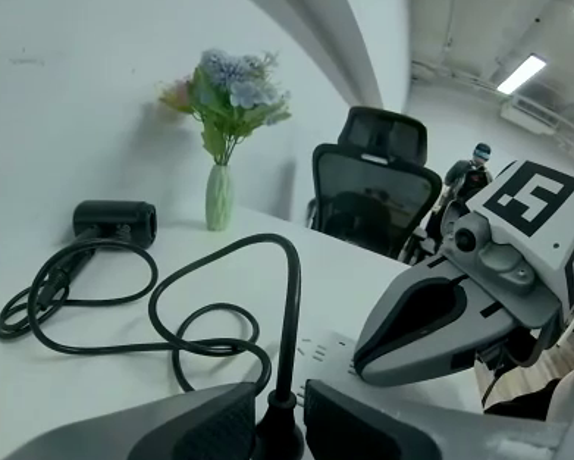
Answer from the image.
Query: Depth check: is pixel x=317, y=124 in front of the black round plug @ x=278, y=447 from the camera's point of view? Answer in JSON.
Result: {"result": false}
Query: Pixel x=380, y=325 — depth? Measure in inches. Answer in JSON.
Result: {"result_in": 5.6}
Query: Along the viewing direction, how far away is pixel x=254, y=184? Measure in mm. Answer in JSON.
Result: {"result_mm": 785}
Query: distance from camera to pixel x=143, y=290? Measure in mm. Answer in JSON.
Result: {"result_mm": 214}
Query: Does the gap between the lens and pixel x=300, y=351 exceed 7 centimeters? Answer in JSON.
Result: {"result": true}
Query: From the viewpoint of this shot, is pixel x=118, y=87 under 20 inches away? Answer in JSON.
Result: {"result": true}
